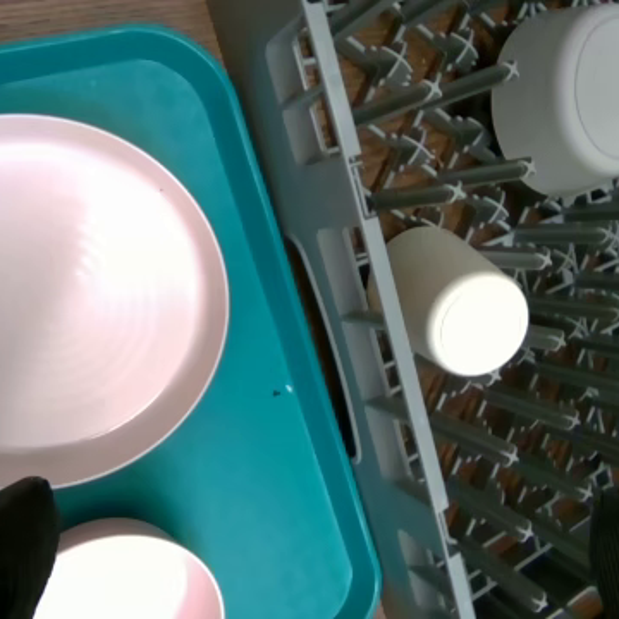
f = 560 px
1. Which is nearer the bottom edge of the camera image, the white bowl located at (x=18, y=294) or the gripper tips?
The gripper tips are closer to the bottom edge than the white bowl located at (x=18, y=294).
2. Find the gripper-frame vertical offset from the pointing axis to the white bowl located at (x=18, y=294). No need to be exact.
It's 2 in down in the gripper's frame.
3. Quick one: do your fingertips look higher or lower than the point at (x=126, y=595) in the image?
In the image, the fingertips appear higher than the point at (x=126, y=595).
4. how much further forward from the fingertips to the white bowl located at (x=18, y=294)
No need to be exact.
Still 7 in.
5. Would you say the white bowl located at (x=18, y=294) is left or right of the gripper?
Looks like left.
